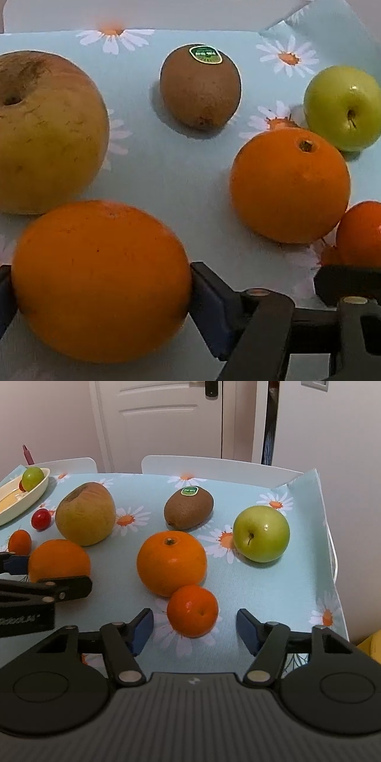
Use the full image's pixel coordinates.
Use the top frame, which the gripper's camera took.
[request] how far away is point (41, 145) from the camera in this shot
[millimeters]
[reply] 155 mm
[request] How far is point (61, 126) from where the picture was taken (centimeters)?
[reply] 15.8 cm
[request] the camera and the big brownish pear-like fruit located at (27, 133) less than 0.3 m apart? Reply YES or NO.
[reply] YES
